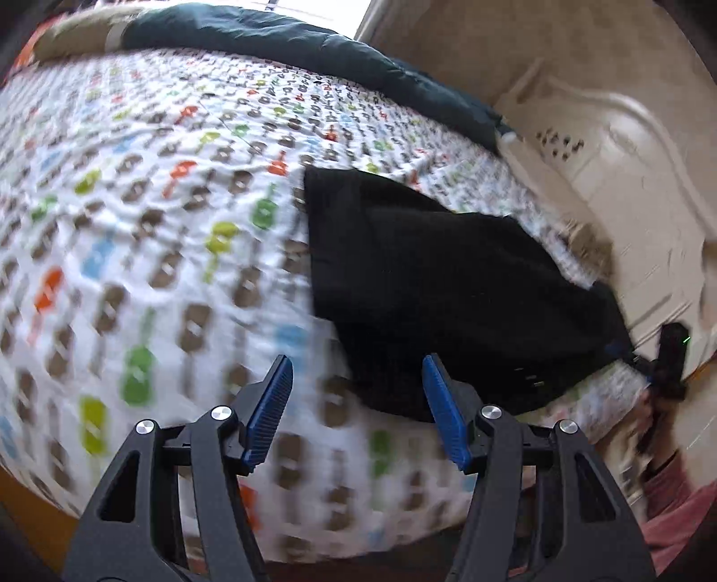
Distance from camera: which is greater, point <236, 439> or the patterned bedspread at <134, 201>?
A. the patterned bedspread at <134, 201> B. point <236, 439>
A
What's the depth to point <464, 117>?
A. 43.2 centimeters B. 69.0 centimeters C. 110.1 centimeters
B
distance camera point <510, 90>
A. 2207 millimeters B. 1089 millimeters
B
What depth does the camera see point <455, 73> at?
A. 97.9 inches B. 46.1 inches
B
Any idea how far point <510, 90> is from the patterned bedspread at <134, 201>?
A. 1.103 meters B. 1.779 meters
B
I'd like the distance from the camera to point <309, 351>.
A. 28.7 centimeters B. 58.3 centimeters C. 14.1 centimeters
C
